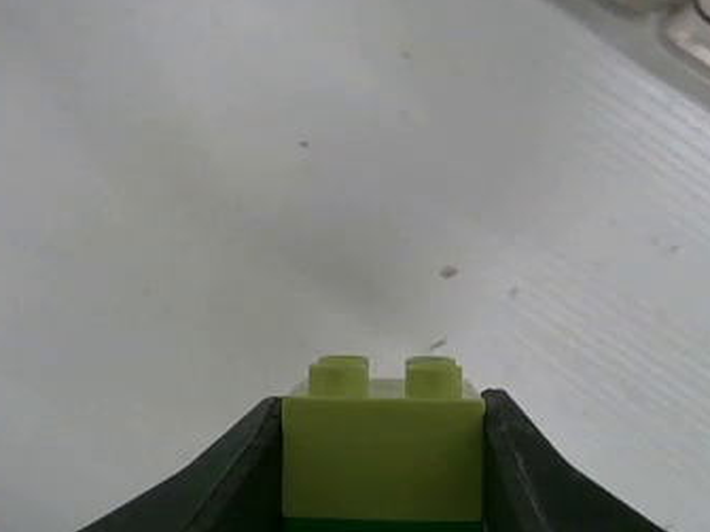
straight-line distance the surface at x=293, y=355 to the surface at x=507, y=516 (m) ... 0.228
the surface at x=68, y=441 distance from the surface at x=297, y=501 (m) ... 0.241
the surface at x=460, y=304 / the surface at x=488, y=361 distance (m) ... 0.023
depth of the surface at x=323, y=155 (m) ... 0.309
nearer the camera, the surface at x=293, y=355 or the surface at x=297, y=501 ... surface at x=297, y=501
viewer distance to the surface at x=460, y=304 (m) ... 0.304
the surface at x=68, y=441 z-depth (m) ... 0.344
